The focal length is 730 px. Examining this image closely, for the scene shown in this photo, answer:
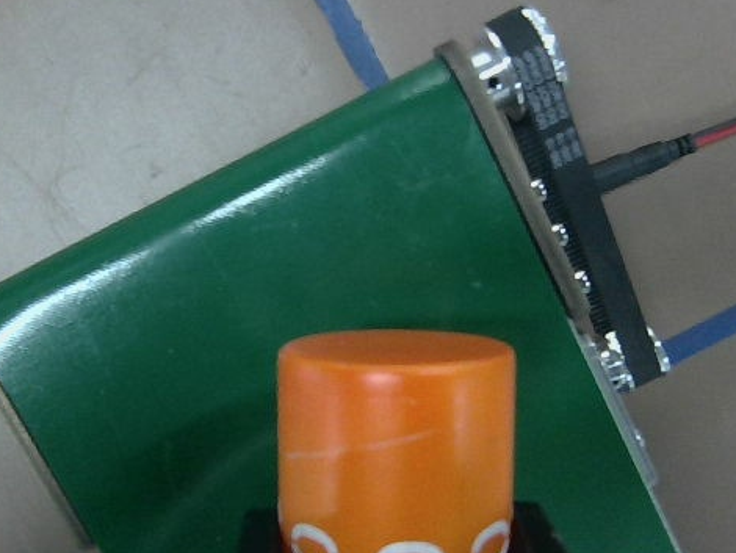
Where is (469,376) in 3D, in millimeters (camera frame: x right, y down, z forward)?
(18, 18, 132)

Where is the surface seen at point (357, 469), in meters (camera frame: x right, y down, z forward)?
(-0.002, 0.035, 0.131)

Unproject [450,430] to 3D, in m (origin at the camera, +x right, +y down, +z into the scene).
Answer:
(0.015, 0.028, 0.131)

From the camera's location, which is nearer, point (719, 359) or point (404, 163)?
point (404, 163)

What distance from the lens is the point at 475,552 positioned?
13.4 centimetres

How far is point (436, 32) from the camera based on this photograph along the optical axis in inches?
10.10

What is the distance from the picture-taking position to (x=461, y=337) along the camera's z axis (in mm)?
161

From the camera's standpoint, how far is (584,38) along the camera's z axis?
25.8cm

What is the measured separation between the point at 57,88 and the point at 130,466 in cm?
14.2

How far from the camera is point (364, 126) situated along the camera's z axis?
0.631ft

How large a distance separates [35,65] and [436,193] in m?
0.161

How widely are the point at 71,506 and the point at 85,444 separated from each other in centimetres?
1.9

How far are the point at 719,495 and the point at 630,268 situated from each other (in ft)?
0.313

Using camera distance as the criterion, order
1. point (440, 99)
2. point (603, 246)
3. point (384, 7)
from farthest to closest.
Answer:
1. point (384, 7)
2. point (603, 246)
3. point (440, 99)

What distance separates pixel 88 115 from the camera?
0.260m

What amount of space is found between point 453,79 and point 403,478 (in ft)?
0.353

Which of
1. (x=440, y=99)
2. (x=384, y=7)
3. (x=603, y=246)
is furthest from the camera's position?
(x=384, y=7)

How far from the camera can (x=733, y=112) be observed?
0.859 ft

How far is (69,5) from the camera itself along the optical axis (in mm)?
255

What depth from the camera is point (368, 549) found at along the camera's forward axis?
0.131m

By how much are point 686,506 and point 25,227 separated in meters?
0.271

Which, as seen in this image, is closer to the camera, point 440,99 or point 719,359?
point 440,99
